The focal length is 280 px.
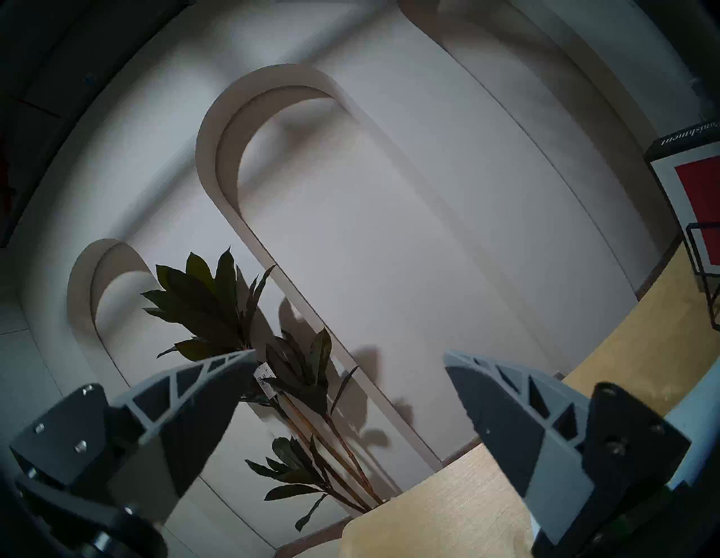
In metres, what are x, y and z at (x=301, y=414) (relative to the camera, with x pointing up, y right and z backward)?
(-0.537, -0.207, -1.034)

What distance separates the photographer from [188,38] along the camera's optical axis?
4.015 ft

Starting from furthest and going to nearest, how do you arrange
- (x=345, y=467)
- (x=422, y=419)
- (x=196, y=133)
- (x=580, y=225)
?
(x=422, y=419) → (x=196, y=133) → (x=580, y=225) → (x=345, y=467)

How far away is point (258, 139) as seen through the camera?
140.1 centimetres

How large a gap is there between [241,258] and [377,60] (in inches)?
43.62

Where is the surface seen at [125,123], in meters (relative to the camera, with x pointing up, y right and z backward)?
(0.865, -1.282, -1.268)

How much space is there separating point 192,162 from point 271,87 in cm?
58.7

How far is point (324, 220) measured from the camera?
1.387 m

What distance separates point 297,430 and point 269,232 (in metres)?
0.949

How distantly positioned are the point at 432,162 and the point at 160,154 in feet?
4.388

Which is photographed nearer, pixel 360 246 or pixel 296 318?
pixel 296 318

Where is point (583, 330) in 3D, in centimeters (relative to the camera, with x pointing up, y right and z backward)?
(-24.2, 104.8, -111.0)

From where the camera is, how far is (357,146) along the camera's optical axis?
4.443 ft

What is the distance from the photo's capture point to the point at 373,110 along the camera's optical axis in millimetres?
1158

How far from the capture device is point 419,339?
4.491 ft

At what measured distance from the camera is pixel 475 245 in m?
1.231

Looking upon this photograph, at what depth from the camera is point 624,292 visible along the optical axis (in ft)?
3.540

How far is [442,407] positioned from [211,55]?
221.2 centimetres

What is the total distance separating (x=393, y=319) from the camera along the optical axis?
4.518 feet

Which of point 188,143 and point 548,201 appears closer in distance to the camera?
point 548,201

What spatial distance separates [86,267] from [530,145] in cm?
249.0

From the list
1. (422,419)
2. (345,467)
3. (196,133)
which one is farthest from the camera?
(422,419)
